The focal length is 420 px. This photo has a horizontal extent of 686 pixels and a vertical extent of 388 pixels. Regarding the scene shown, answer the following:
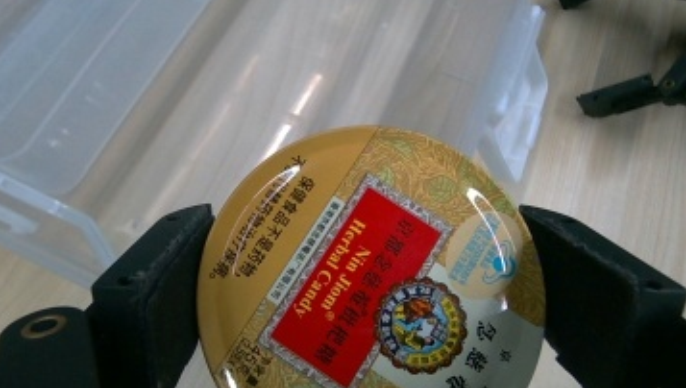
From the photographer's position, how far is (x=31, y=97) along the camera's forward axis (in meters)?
0.275

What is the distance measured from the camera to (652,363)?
0.226 feet

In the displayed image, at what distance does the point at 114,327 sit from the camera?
2.48 inches

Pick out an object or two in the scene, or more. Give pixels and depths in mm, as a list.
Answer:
- round gold candy tin (367,281): 78 mm
- box (208,68): 292 mm

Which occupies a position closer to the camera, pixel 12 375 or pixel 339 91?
pixel 12 375

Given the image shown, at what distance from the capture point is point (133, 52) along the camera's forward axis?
29.2 cm

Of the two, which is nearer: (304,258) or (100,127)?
(304,258)

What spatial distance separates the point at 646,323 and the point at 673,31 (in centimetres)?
35.8

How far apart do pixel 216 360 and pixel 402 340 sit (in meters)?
0.034

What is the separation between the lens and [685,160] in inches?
11.27

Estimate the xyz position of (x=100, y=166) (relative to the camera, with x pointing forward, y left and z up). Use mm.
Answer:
(261, 156, 18)

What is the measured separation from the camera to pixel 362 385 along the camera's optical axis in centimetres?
7.4

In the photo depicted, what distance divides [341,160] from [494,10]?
0.998ft

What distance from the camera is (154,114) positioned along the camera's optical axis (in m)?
0.276

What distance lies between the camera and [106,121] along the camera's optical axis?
272mm

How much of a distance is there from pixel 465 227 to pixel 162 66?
10.87 inches

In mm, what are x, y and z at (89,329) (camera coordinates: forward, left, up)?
(60, 38, -20)

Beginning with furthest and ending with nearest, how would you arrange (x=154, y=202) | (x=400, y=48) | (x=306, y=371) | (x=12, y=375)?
(x=400, y=48), (x=154, y=202), (x=306, y=371), (x=12, y=375)
